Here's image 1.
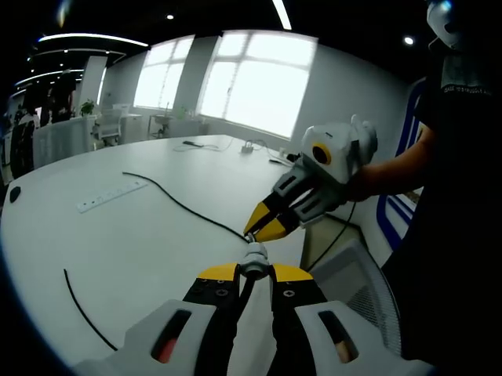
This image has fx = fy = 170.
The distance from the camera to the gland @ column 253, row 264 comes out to 11 cm.
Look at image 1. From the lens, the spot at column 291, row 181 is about 23 cm away.
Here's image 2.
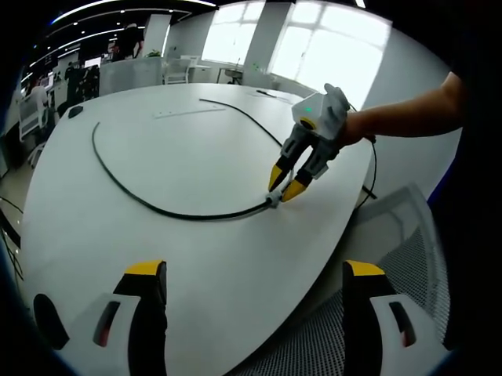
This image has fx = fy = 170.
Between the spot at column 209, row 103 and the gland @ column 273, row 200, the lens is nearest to the gland @ column 273, row 200.
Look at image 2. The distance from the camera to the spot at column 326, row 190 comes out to 37 cm.
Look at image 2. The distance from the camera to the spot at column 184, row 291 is 15 cm.
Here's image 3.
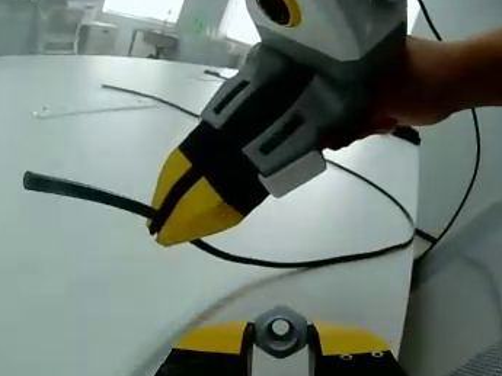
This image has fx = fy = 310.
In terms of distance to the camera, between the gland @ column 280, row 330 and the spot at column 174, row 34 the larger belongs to the spot at column 174, row 34.
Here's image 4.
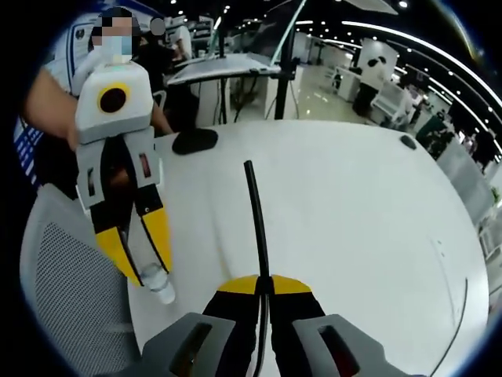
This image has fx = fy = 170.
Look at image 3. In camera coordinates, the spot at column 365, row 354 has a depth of 8 cm.
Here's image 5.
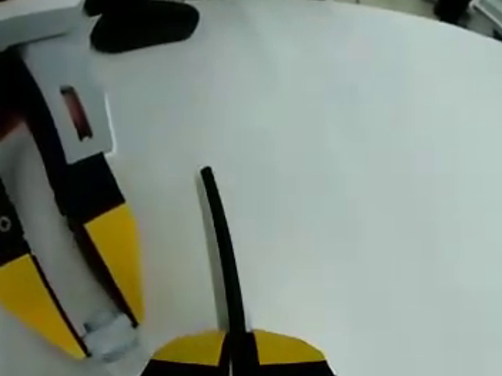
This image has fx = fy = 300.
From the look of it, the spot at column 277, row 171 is 17 cm from the camera.
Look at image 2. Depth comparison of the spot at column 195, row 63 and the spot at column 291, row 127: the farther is the spot at column 195, row 63.
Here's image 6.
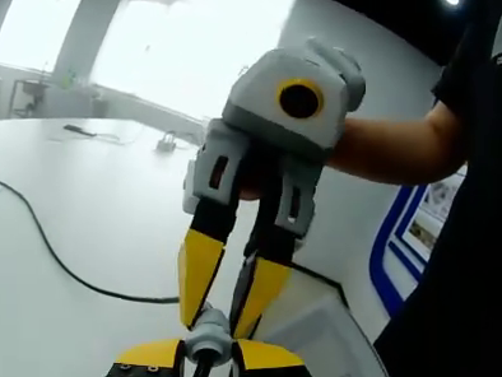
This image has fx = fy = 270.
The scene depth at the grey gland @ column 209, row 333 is 10 cm.
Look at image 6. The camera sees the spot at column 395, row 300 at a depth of 161 cm.
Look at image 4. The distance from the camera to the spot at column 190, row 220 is 22 cm.
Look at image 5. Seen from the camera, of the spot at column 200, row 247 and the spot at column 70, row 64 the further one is the spot at column 200, row 247.
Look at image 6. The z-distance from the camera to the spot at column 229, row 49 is 237 cm.
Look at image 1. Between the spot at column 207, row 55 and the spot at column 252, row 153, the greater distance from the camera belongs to the spot at column 207, row 55.
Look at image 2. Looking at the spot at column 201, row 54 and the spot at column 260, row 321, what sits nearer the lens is the spot at column 260, row 321.
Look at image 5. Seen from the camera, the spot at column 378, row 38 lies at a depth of 29 cm.
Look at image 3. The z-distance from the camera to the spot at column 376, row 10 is 11 cm.
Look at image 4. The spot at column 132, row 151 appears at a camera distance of 11 cm.
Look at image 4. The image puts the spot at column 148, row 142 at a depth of 12 cm.
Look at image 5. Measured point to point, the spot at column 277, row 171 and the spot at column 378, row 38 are 24 cm apart.
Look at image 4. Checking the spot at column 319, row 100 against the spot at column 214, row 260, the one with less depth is the spot at column 214, row 260.
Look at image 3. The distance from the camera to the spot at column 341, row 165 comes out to 67 cm.
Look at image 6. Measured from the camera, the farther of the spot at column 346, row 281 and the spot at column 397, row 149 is the spot at column 346, row 281.
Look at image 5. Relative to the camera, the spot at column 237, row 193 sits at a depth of 16 cm.
